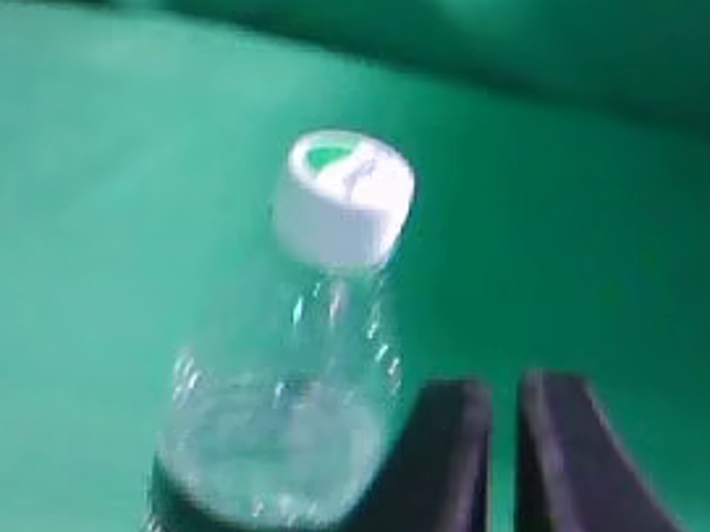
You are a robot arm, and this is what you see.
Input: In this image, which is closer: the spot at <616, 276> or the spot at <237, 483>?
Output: The spot at <237, 483>.
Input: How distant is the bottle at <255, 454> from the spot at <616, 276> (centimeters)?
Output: Roughly 34.2 centimeters.
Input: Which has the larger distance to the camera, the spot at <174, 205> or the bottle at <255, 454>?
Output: The spot at <174, 205>.
